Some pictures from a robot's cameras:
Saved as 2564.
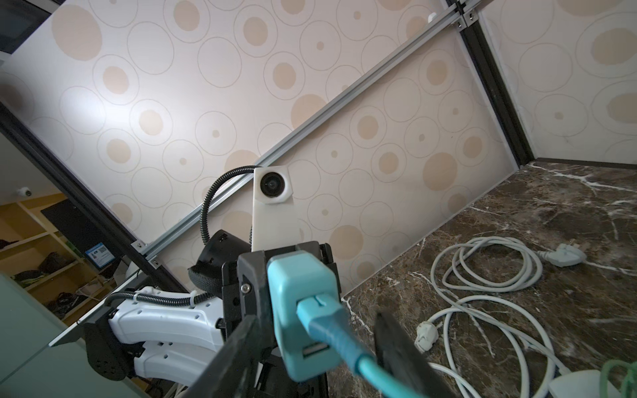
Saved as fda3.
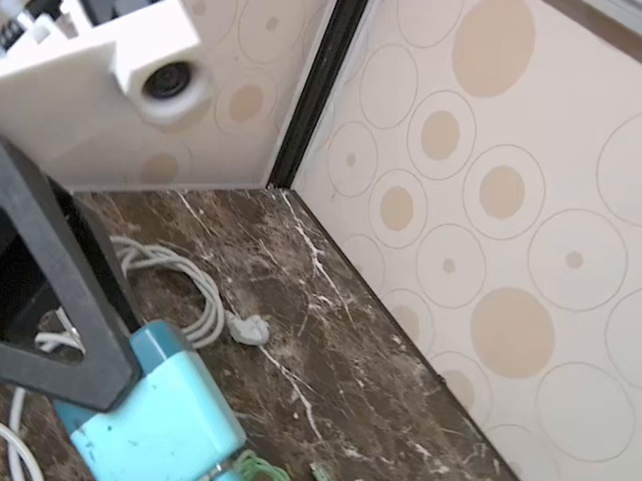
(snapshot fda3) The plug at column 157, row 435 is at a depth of 15.1 centimetres.
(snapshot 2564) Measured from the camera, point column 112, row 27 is 51.3 centimetres away.
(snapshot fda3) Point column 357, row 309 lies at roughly 72.7 centimetres from the camera.
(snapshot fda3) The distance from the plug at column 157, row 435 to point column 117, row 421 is 1.2 centimetres.
